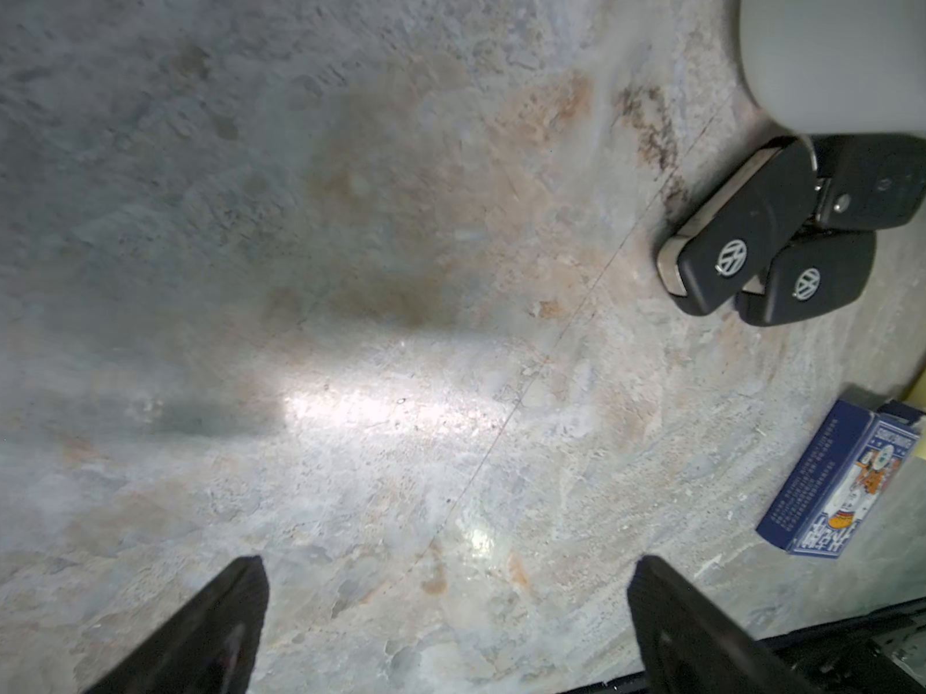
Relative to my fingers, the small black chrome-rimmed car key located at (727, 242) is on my right.
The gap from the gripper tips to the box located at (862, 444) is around twenty-six centimetres.
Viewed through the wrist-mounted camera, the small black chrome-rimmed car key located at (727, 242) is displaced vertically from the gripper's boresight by six centimetres up.
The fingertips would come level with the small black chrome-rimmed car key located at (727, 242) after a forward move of eight centimetres.
